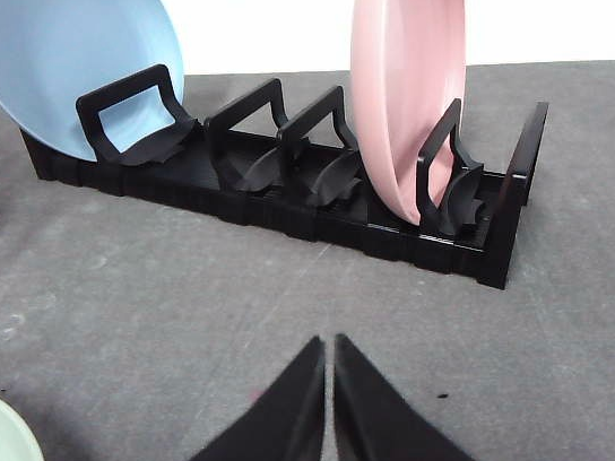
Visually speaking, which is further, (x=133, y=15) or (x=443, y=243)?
(x=133, y=15)

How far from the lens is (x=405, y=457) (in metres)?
0.073

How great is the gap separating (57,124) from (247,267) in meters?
0.214

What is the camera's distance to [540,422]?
23.4 centimetres

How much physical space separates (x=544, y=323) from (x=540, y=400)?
0.055 metres

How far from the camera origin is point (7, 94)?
38.6 centimetres

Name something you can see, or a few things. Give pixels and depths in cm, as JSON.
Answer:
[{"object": "blue plate", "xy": [57, 50], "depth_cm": 43.6}, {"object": "pink dish", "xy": [408, 85], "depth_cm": 37.2}, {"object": "black rack", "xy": [294, 188], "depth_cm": 35.8}]

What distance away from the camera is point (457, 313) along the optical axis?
29.6 centimetres

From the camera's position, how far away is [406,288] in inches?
12.50

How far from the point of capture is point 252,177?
39.8 centimetres

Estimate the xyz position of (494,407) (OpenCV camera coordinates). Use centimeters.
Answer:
(9.0, 8.5, 24.3)

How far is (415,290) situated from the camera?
316mm

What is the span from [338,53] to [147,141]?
33.1 centimetres

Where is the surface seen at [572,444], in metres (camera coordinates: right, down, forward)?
(0.118, 0.095, 0.224)

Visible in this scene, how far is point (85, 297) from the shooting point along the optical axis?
0.328m

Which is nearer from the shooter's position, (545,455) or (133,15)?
(545,455)

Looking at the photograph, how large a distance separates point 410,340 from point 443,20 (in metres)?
0.251

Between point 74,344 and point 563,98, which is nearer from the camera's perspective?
point 74,344
